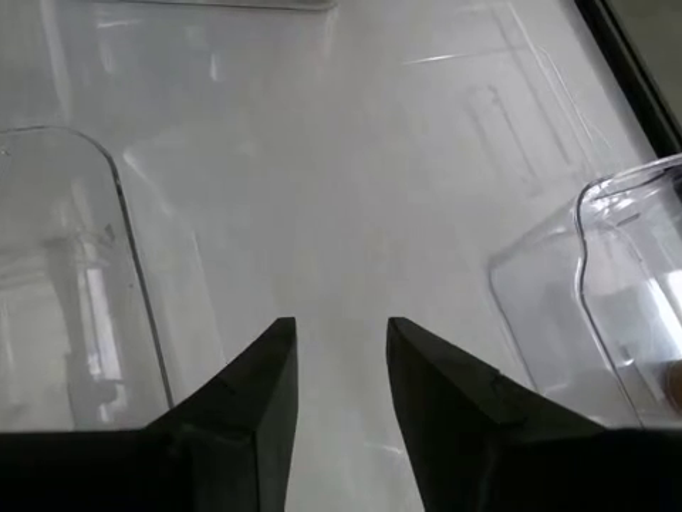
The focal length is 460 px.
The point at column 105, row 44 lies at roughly 34.0 centimetres from the camera.
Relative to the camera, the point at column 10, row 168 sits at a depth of 29.2 centimetres.
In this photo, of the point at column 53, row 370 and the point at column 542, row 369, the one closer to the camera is the point at column 53, row 370.
